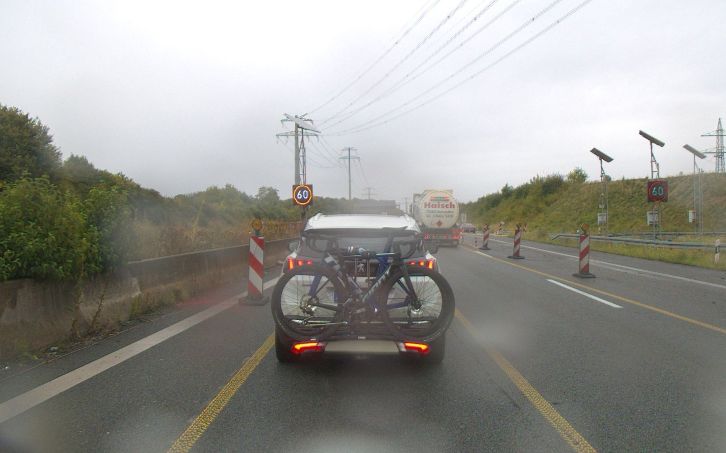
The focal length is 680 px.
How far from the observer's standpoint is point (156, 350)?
25.6ft

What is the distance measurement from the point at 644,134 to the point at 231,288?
29.7 metres

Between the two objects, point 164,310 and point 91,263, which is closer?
point 91,263

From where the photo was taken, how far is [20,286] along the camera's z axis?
756cm

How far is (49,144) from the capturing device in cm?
6910

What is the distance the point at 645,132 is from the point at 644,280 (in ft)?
70.4

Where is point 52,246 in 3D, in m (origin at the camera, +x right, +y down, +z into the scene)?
(-3.59, 0.22, 7.93)

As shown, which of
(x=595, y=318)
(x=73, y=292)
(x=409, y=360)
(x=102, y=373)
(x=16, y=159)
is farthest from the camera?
(x=16, y=159)

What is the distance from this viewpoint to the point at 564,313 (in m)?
11.3

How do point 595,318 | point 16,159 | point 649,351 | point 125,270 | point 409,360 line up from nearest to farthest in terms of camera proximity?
point 409,360 → point 649,351 → point 125,270 → point 595,318 → point 16,159

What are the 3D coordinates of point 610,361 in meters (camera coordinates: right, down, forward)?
(2.74, 1.43, 7.44)

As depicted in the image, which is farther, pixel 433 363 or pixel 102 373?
pixel 102 373

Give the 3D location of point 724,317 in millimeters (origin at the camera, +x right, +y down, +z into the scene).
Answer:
(5985, 1439, 11050)

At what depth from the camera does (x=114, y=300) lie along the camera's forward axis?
1002 cm

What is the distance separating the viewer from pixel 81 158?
79.5m

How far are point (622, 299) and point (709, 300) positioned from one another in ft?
5.43

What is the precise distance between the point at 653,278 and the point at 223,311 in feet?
41.2

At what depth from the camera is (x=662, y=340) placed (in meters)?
8.80

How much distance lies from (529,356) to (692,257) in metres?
21.5

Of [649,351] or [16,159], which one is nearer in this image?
[649,351]

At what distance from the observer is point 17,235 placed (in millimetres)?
7763

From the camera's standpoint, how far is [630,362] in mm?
7428

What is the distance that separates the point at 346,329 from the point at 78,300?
4.61 metres
